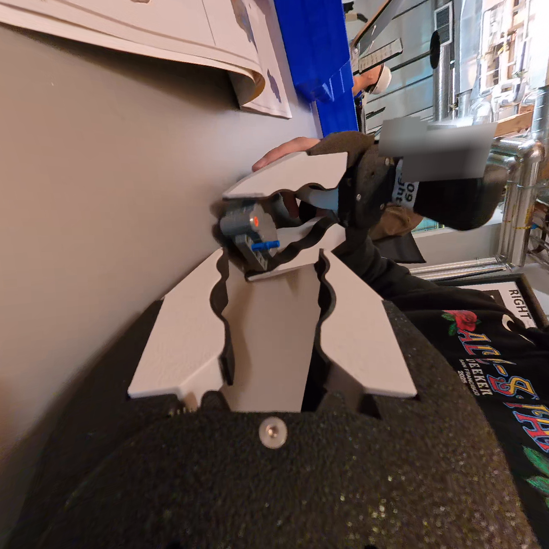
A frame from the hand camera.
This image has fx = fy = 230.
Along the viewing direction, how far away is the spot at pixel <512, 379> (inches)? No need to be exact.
11
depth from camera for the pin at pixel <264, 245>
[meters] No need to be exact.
0.16
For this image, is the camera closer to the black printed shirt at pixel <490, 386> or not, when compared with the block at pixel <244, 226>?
no
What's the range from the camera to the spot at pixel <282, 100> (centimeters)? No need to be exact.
34
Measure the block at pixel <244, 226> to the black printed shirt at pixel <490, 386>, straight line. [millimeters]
349
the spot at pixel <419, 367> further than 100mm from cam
no
